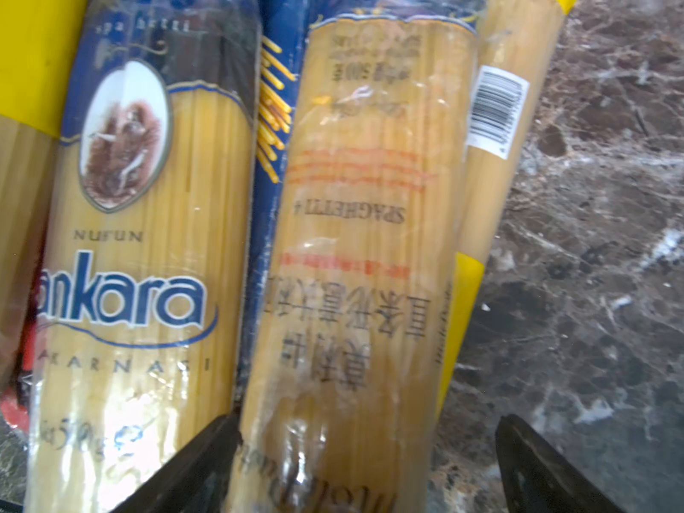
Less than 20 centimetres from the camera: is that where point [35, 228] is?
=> Yes
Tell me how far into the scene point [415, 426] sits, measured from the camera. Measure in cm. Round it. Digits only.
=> 9
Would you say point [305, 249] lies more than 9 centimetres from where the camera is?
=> Yes
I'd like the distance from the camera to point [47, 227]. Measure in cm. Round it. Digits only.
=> 13
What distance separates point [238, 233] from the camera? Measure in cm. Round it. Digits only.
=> 12
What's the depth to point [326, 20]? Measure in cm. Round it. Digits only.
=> 13
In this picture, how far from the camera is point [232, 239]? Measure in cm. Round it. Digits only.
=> 12
